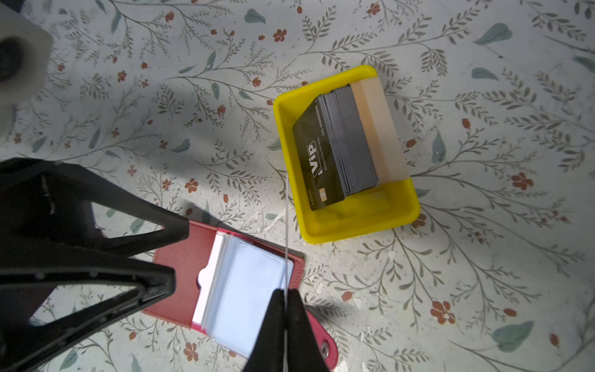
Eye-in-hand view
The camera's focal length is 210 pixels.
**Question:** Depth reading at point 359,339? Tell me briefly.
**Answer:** Somewhere near 19.1 centimeters.

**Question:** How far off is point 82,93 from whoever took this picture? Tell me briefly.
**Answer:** Estimated at 31.1 centimeters.

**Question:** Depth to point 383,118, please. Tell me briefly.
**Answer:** Approximately 16.7 centimeters.

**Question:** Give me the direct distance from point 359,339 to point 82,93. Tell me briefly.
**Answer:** Roughly 47.0 centimeters.

